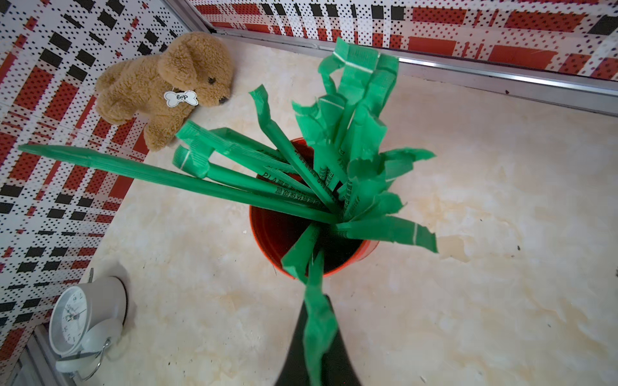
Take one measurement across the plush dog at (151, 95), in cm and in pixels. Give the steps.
Actual size ≈ 22.6 cm
Edges: (113, 124), (222, 44)
Size in pixels = √((222 - 113)² + (124 - 44)²) = 135 px
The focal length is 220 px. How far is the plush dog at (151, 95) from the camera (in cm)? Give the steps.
Distance = focal length · actual size / size in pixels = 220 · 22.6 / 135 = 36.8 cm
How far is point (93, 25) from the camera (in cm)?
39.6
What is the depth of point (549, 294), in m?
0.222
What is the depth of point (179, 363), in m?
0.343
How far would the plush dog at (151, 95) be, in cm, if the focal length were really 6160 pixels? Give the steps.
Distance = focal length · actual size / size in pixels = 6160 · 22.6 / 135 = 1031.2 cm
